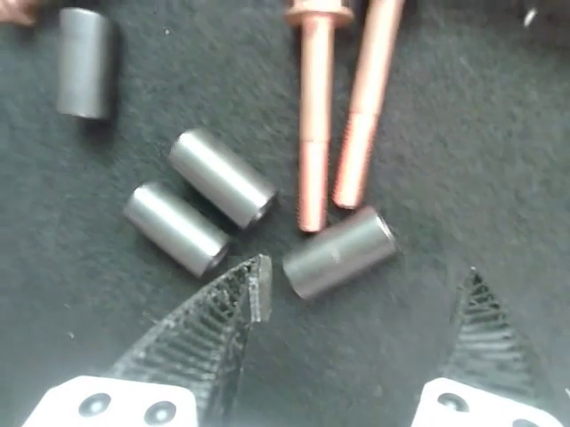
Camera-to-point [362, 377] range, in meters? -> 0.148 m.
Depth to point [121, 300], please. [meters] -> 0.167 m.
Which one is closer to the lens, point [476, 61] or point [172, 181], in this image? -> Point [476, 61].
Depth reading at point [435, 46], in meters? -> 0.131 m.
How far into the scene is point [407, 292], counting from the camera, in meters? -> 0.141 m.
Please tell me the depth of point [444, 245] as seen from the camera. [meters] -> 0.137 m.
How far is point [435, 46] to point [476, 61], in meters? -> 0.014 m.
